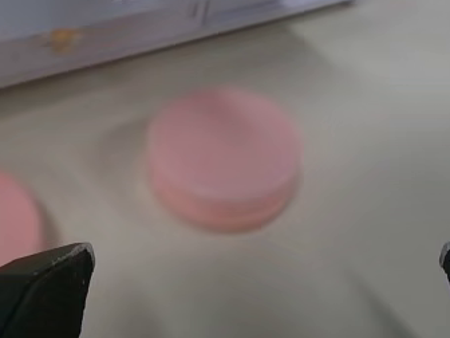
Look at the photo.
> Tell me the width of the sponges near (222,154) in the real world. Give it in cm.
around 5.3 cm
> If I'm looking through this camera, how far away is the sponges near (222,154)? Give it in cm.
around 18.1 cm
